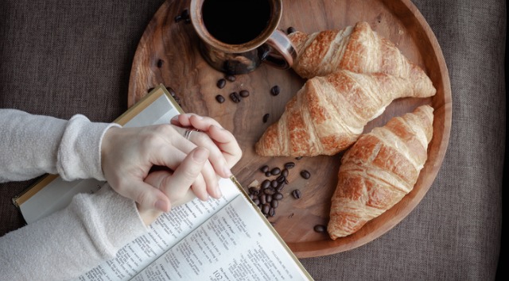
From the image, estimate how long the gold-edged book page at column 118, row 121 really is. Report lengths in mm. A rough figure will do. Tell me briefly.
Around 193 millimetres, longest side.

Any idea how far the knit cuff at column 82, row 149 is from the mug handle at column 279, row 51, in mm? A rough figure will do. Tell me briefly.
About 205 millimetres, straight-line.

